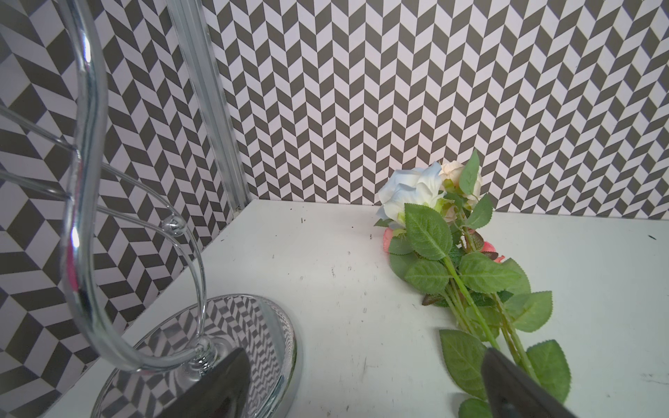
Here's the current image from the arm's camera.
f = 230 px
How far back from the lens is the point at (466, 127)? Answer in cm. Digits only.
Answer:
41.5
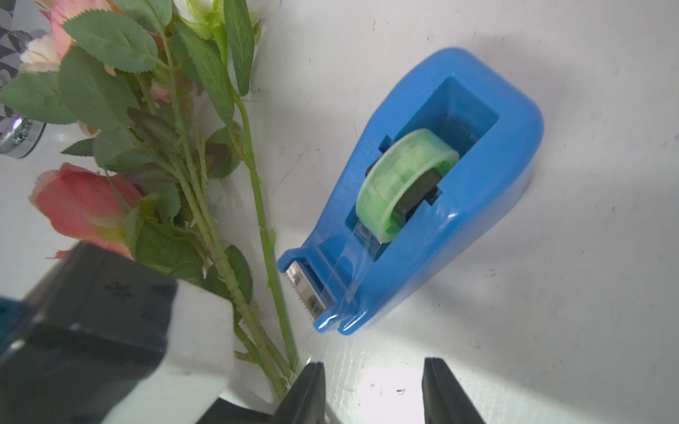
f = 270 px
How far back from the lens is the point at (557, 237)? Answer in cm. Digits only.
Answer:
11.4
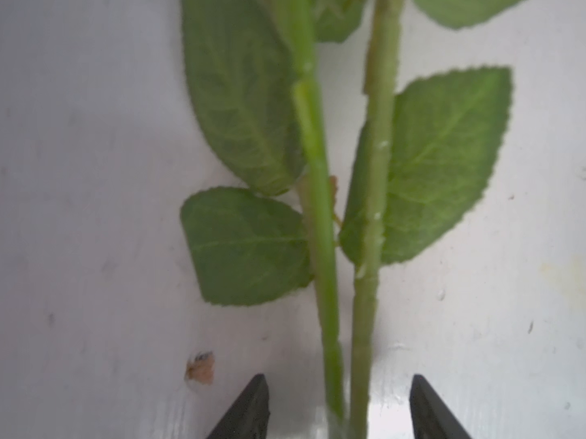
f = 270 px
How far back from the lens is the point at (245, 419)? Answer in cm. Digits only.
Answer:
7.4
